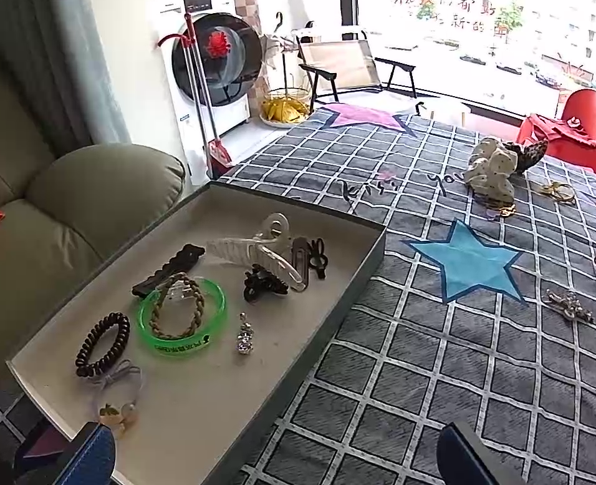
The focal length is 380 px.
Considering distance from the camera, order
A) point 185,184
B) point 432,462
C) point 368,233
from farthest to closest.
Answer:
point 185,184 → point 368,233 → point 432,462

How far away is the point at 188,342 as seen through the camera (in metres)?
0.274

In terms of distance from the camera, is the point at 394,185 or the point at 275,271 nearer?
the point at 275,271

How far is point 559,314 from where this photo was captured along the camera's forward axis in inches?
11.84

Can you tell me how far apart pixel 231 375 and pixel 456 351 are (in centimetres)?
17.6

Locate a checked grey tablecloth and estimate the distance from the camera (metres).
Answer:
(504, 403), 0.236 metres

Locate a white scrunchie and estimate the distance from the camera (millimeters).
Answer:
(491, 166), 443 millimeters

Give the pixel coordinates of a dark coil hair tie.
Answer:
(103, 344)

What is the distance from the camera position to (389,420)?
234mm

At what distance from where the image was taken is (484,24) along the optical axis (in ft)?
5.698

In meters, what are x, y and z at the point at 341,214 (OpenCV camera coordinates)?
(0.042, -0.027, 0.367)

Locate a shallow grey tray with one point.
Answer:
(335,291)

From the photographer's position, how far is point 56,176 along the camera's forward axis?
0.765m

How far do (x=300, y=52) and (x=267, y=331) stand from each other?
66.98 inches

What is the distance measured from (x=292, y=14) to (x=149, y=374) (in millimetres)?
2222

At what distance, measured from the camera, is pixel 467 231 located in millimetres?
399

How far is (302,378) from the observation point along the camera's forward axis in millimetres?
255

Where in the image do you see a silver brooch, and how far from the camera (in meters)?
(245, 336), 0.288 meters

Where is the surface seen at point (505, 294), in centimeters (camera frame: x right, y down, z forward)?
(19.5, 4.1, 32.0)

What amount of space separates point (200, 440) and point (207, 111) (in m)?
1.368

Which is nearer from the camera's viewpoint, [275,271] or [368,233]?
[275,271]

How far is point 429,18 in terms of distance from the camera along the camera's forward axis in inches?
73.73

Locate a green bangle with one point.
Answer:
[181,317]
